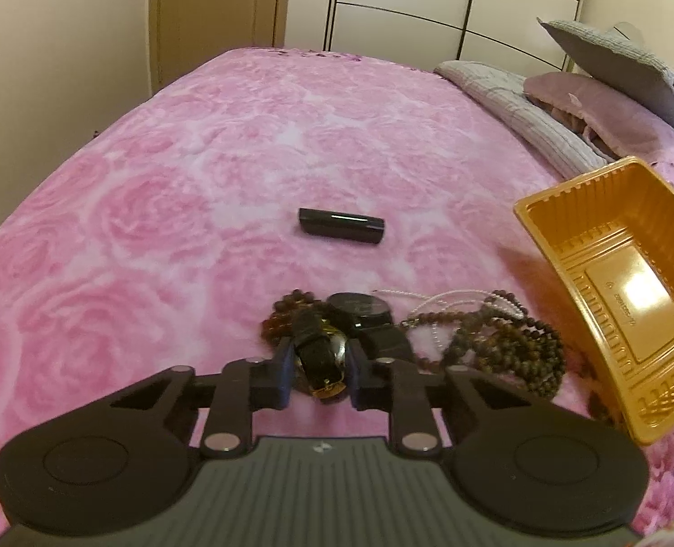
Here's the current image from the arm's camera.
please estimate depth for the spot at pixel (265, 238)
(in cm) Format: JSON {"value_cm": 26.8}
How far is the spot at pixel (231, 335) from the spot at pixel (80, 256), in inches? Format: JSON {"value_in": 5.6}
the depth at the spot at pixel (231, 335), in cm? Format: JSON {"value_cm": 19.1}
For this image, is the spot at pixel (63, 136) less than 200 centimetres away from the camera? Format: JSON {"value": true}
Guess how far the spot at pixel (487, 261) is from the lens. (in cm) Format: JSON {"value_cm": 30.7}
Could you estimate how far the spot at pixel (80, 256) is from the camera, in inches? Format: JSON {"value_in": 8.0}
